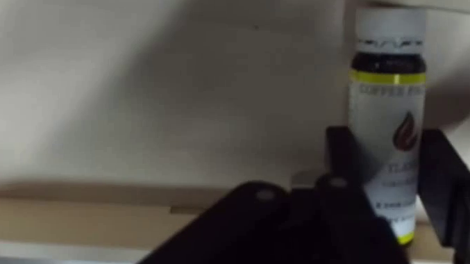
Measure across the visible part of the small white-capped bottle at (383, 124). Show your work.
Physical size ≈ 2.3 cm
Opposite edges: (347, 123), (422, 127)
Size in pixels = √((422 − 347)² + (127 − 123)²) = 75 px
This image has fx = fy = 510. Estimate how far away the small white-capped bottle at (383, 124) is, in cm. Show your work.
Depth = focal length × physical size ÷ size in pixels = 510 × 2.3 ÷ 75 = 15.6 cm
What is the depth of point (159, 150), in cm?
17.1
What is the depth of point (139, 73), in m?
0.163
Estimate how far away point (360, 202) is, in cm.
11.8
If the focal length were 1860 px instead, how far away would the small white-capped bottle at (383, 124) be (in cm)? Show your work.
Depth = focal length × physical size ÷ size in pixels = 1860 × 2.3 ÷ 75 = 57.0 cm
